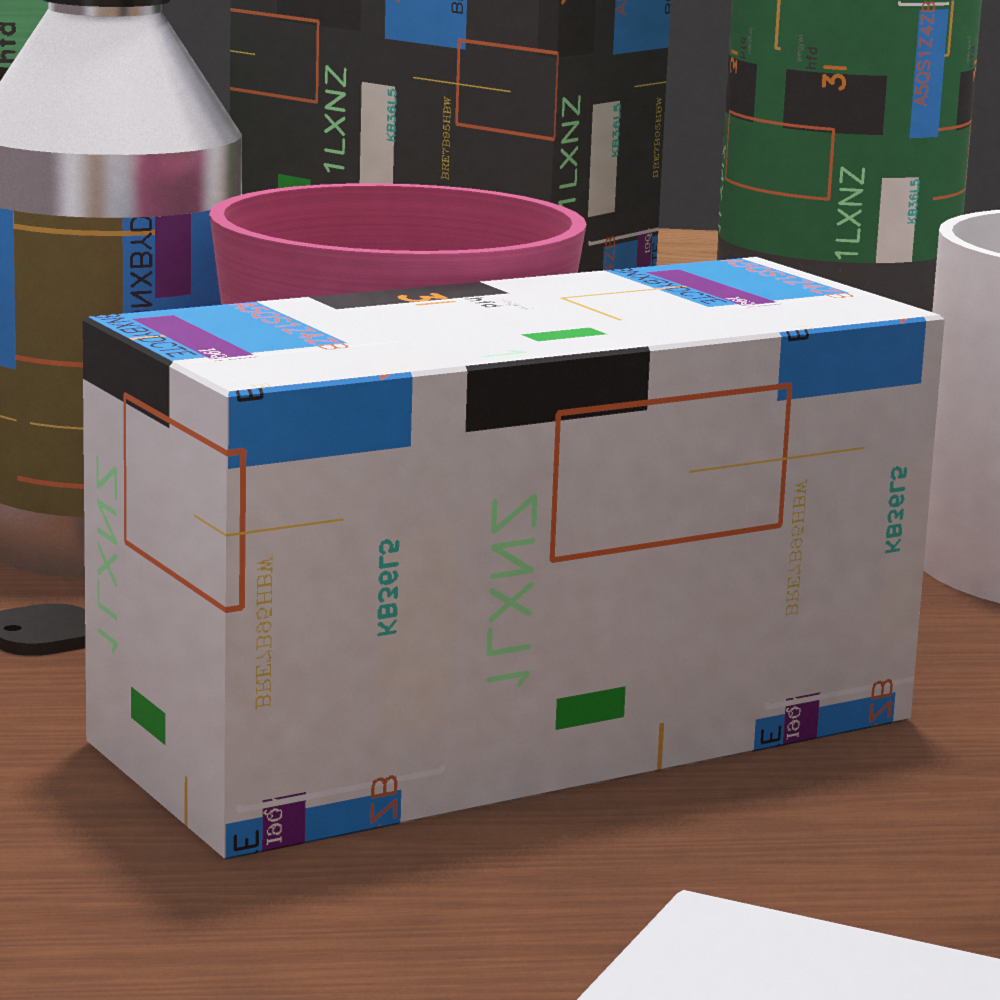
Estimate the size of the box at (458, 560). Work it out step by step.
Real size ≈ 17.0 cm
Edges: (85, 594), (927, 519)
Apparent size = √((927 - 85)² + (594 - 519)²) = 845 px
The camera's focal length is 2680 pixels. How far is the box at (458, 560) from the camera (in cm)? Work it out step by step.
Distance = focal length · real size / apparent size = 2680 · 17.0 / 845 = 53.9 cm
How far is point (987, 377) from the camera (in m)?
0.628
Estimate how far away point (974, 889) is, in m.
0.481
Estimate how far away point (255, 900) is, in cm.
46.6
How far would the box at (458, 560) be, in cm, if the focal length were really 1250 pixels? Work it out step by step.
Distance = focal length · real size / apparent size = 1250 · 17.0 / 845 = 25.1 cm
